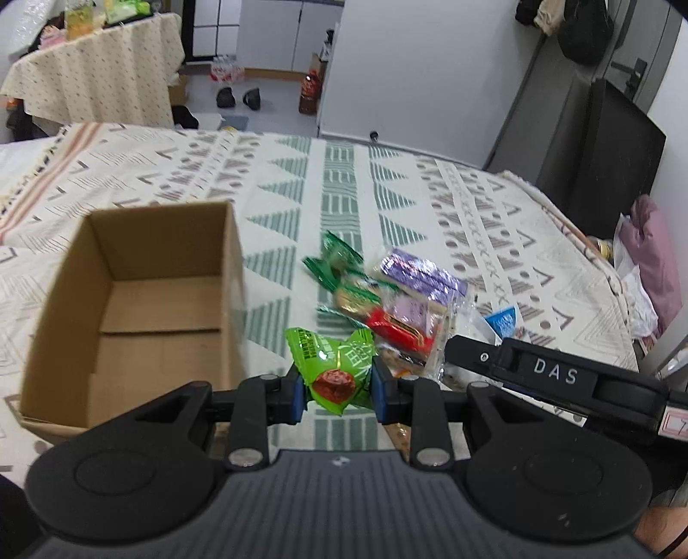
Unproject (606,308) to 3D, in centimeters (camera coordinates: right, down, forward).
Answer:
(42.4, 3.4, 37.5)

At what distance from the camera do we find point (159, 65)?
633mm

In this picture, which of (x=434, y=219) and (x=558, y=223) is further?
(x=558, y=223)

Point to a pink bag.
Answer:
[654, 258]

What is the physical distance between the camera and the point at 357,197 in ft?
1.588

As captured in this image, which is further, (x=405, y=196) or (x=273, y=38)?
(x=273, y=38)

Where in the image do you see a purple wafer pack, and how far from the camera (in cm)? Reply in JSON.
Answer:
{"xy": [424, 271], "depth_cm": 36.2}

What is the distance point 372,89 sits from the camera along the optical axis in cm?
135.5

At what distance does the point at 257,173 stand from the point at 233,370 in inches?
15.61

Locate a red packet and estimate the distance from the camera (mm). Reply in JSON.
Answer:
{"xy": [398, 329], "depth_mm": 293}

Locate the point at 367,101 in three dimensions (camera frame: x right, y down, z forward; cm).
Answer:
(13.9, -92.5, 140.4)

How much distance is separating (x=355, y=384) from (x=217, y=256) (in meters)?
0.223

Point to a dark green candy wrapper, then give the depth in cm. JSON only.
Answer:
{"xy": [333, 258], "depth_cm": 34.8}

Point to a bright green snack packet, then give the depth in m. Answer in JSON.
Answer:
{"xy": [333, 370], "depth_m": 0.134}

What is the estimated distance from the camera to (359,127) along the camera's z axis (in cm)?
151.5

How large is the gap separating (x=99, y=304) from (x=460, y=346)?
0.317 m

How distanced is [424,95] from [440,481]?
1667 millimetres

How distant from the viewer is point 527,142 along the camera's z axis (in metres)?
1.205

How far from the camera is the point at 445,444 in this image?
6.4 centimetres

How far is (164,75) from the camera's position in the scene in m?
0.668

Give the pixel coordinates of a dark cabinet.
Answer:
(615, 155)

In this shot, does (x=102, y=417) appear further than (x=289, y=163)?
No

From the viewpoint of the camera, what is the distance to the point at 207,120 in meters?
1.557
